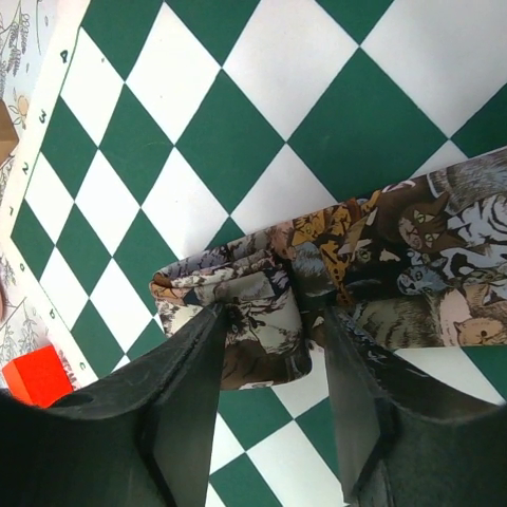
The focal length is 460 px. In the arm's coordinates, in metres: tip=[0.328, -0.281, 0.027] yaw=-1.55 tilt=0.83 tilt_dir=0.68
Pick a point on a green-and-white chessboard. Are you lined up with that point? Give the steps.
Green-and-white chessboard: at (338, 116)
Spot straight below the gripper: (274, 315)
Error right in the image: about 0.014 m
Error up in the image: about 0.063 m
Image right, in the arm's axes = (cos(yaw), sin(yaw)) = (cos(-1.55), sin(-1.55)) = (0.021, -1.000)
Image up, in the arm's axes = (-sin(yaw), cos(yaw)) = (1.000, 0.021)
Move = error right * image right + error up * image up = 0.014 * (0.021, -1.000) + 0.063 * (1.000, 0.021) = (0.063, -0.013) m
New position = tip + move = (0.328, -0.281) + (0.063, -0.013) = (0.391, -0.294) m
Distance to move = sqrt(0.063^2 + (-0.013)^2) = 0.064 m
Lined up (within 0.02 m)? 0.064 >= 0.02, so no
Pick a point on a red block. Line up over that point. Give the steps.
Red block: at (37, 375)
Spot straight below the gripper: (274, 315)
Error right in the image: about -0.180 m
Error up in the image: about -0.081 m
Image right, in the arm's axes = (cos(yaw), sin(yaw)) = (cos(-1.55), sin(-1.55)) = (0.021, -1.000)
Image up, in the arm's axes = (-sin(yaw), cos(yaw)) = (1.000, 0.021)
Move = error right * image right + error up * image up = -0.180 * (0.021, -1.000) + (-0.081) * (1.000, 0.021) = (-0.085, 0.178) m
New position = tip + move = (0.328, -0.281) + (-0.085, 0.178) = (0.243, -0.103) m
Distance to move = sqrt((-0.085)^2 + 0.178^2) = 0.197 m
Lined up already (within 0.02 m)? 0.197 >= 0.02, so no
